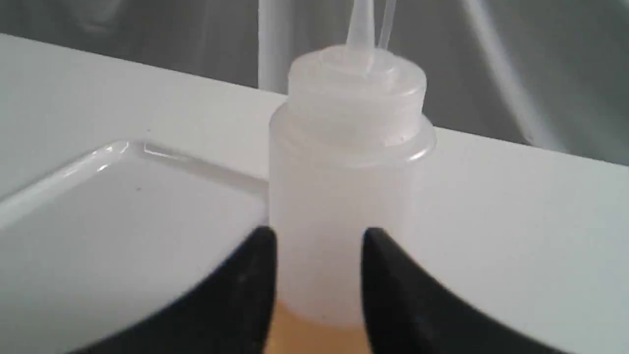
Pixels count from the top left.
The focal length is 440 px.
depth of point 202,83 About 55.5 cm
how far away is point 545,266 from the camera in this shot About 33.8 cm
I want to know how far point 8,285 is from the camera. About 26.2 cm
